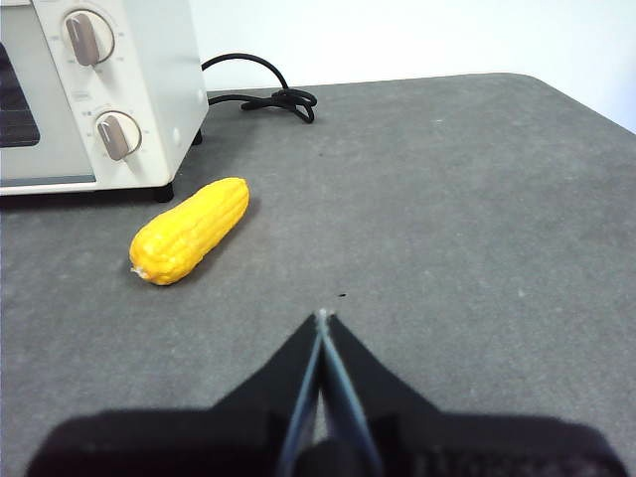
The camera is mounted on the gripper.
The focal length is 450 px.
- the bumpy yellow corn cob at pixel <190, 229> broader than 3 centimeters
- Yes.
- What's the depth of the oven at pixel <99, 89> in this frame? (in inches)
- 13.8 inches.
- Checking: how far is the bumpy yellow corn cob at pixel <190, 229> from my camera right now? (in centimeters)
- 32.8 centimeters.
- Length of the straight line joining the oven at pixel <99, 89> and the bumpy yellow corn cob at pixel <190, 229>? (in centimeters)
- 13.5 centimeters.
